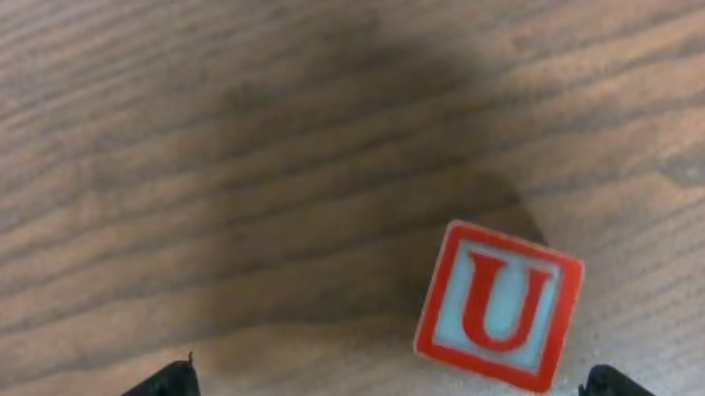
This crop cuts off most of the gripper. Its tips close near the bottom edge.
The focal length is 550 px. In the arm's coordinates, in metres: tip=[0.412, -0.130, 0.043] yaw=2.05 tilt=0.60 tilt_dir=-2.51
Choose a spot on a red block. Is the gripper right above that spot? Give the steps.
Red block: pixel (505, 292)
Going straight down, the gripper lands at: (407, 350)
Gap right in the picture ≈ 0.023 m
Gap up in the picture ≈ 0.016 m
Picture right, in the arm's axes = (cos(yaw), sin(yaw)) = (cos(2.05), sin(2.05)) = (-0.461, 0.887)
Picture up, in the arm's axes = (-sin(yaw), cos(yaw)) = (-0.887, -0.461)
Move = gap right × picture right + gap up × picture up = 0.023 × (-0.461, 0.887) + 0.016 × (-0.887, -0.461) = (-0.025, 0.013) m
New position = tip + move = (0.412, -0.130) + (-0.025, 0.013) = (0.387, -0.117) m
Length of the move = √((-0.025)² + 0.013²) = 0.028 m
Lined up (within 0.02 m)? 0.028 ≥ 0.02, so no
